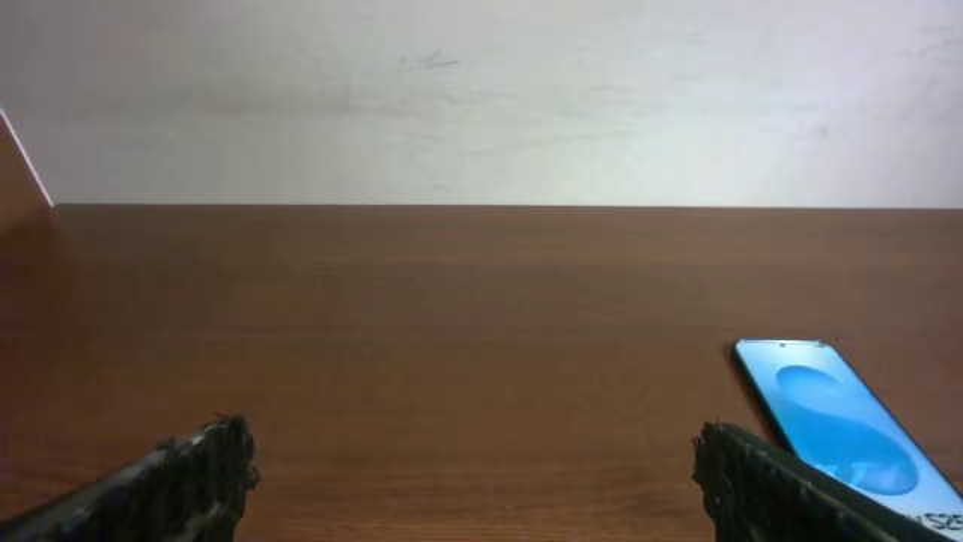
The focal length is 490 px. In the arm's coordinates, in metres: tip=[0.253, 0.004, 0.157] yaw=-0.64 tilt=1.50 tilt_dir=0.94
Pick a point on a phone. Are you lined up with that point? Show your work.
Phone: at (837, 428)
Where the gripper would land if lowered straight down: below the image
Error right in the image ≈ 0.220 m
Error up in the image ≈ 0.151 m
Image right, in the arm's axes = (cos(yaw), sin(yaw)) = (cos(-0.64), sin(-0.64)) = (0.802, -0.597)
Image up, in the arm's axes = (-sin(yaw), cos(yaw)) = (0.597, 0.802)
Move = error right · image right + error up · image up = 0.220 · (0.802, -0.597) + 0.151 · (0.597, 0.802) = (0.267, -0.010) m
Goal = tip + move = (0.253, 0.004) + (0.267, -0.010) = (0.520, -0.006) m
Length of the move = √(0.267² + (-0.010)²) = 0.267 m
Lined up (within 0.02 m)? 0.267 ≥ 0.02, so no
